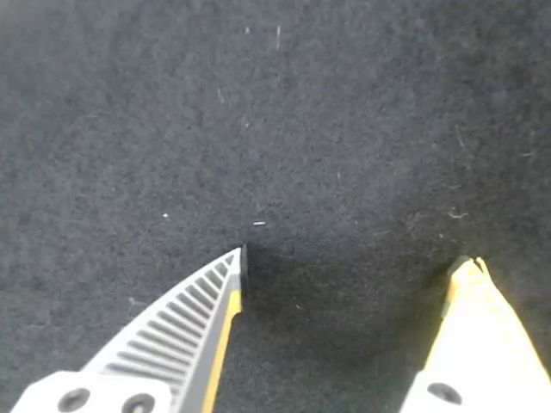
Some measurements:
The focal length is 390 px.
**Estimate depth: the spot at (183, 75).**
10.3 cm

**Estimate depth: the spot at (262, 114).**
10.6 cm

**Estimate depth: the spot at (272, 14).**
9.8 cm

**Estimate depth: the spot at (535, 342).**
12.6 cm

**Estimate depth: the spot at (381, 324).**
12.4 cm

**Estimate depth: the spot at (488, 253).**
11.7 cm

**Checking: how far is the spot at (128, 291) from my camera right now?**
12.2 cm

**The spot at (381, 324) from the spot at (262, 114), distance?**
7.5 cm

